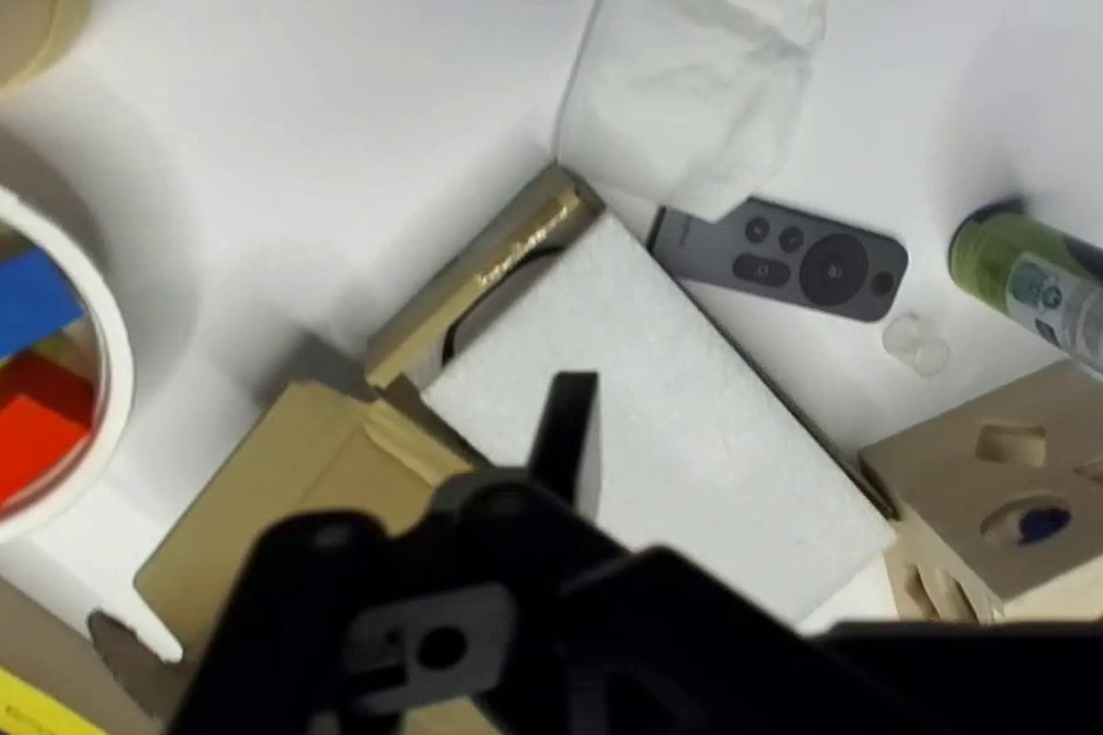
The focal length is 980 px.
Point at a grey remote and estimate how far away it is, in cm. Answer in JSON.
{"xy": [780, 254], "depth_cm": 49.2}
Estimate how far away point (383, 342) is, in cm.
43.5
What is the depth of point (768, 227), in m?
0.485
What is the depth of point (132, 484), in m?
0.448
